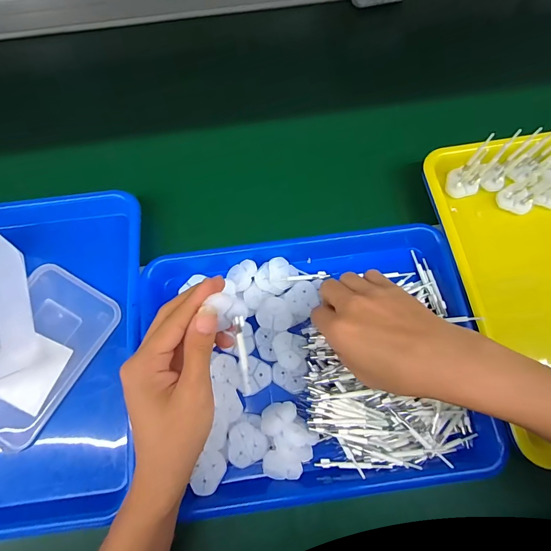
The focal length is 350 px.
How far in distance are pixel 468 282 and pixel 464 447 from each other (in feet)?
0.521

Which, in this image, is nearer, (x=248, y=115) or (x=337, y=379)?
(x=337, y=379)

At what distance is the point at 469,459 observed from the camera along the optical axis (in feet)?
1.055

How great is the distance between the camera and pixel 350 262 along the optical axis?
39.4 centimetres

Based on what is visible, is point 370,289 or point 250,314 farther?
point 250,314

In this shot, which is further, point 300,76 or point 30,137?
point 300,76

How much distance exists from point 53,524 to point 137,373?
25.5cm

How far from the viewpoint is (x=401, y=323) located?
252 millimetres

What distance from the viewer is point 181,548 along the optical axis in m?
0.331

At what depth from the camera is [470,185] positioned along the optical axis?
0.401 meters

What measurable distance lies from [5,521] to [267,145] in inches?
27.31

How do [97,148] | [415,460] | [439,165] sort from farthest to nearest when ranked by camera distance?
1. [97,148]
2. [439,165]
3. [415,460]

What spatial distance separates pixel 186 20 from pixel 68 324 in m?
0.579

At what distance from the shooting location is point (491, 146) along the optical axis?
0.375 m

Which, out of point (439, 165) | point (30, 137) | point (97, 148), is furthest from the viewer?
point (97, 148)

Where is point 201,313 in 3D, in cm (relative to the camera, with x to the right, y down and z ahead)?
(-5.5, 2.8, 25.7)

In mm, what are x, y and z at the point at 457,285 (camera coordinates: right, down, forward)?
(188, 11, 359)

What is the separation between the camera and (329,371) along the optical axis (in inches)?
12.73

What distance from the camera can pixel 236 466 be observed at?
1.046 ft

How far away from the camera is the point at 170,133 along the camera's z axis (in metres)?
0.680

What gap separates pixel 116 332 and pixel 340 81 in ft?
1.982

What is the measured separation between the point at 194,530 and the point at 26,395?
214 mm

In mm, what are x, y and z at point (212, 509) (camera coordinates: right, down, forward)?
(-57, 211, 313)
